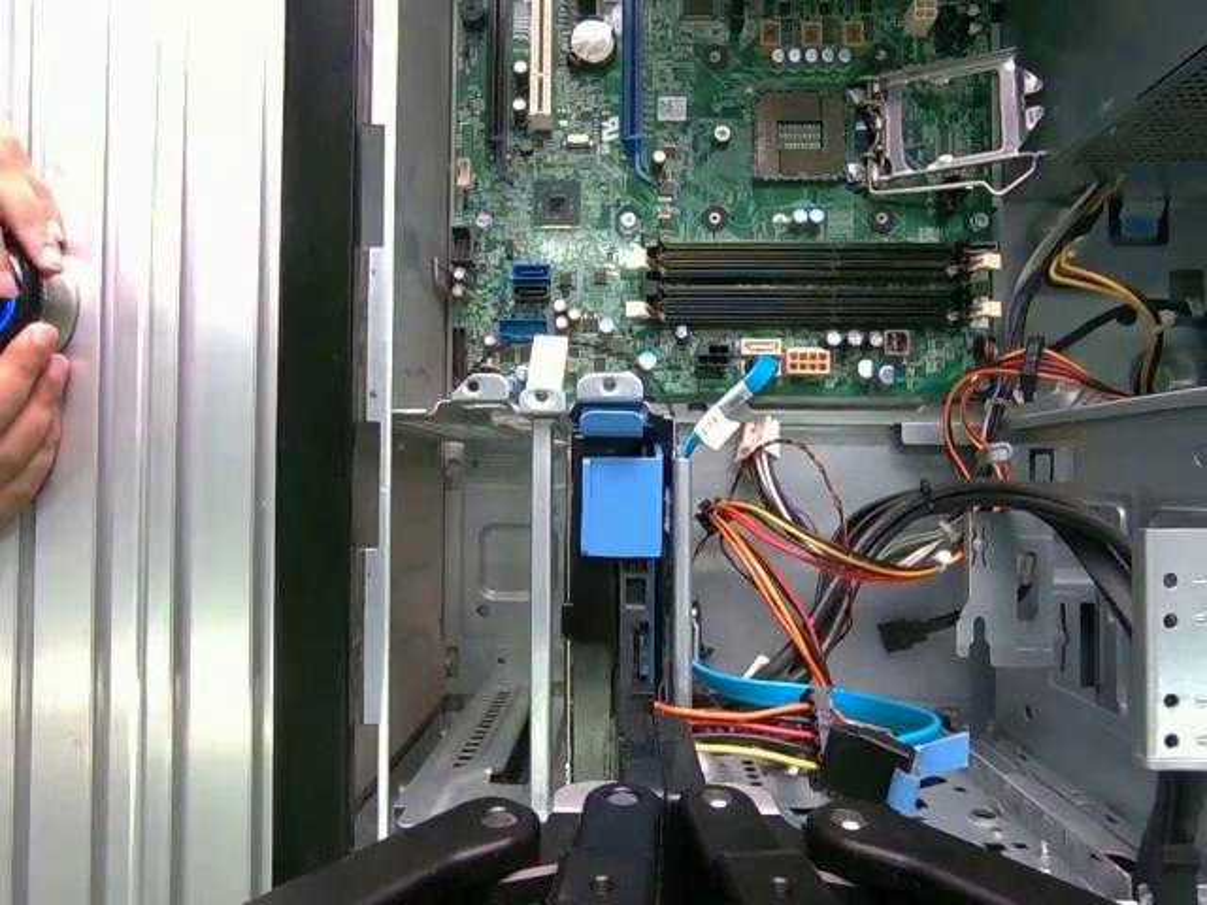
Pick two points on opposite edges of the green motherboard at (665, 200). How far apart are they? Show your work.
Real span ≈ 24.3 cm
Opposite edges: (453, 200), (991, 200)
Span in the image = 991 − 453 = 538 px
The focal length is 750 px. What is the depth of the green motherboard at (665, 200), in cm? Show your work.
Distance = focal length × real span / span in the image = 750 × 24.3 / 538 = 33.9 cm
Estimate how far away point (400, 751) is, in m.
0.259
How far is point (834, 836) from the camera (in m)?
0.101
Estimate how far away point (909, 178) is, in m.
0.330
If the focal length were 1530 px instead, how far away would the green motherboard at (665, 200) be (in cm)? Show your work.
Distance = focal length × real span / span in the image = 1530 × 24.3 / 538 = 69.1 cm
